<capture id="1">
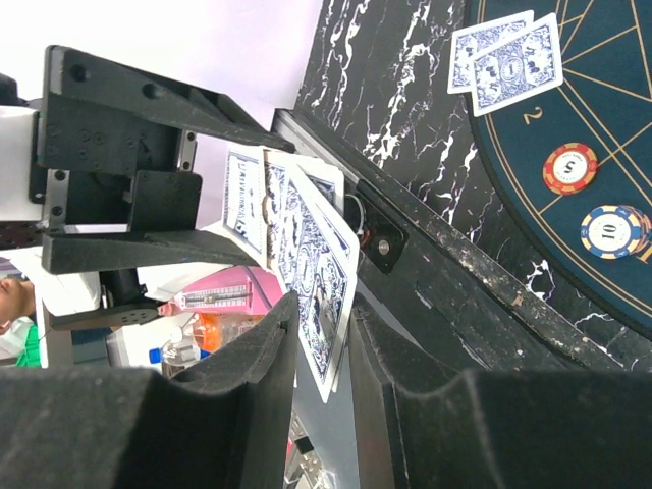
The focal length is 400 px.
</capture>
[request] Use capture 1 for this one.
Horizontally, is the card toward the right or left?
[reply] right
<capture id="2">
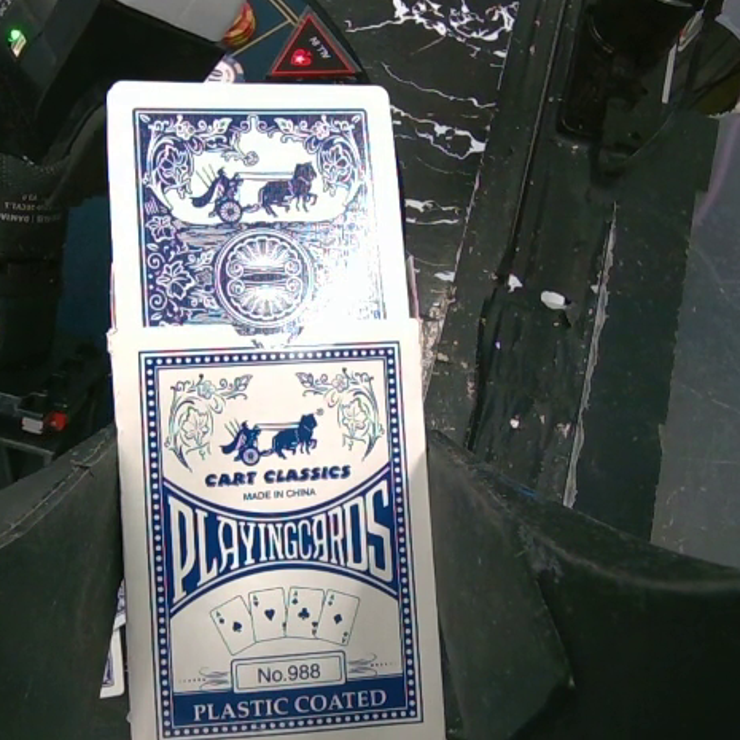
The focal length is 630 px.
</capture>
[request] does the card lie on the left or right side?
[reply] left
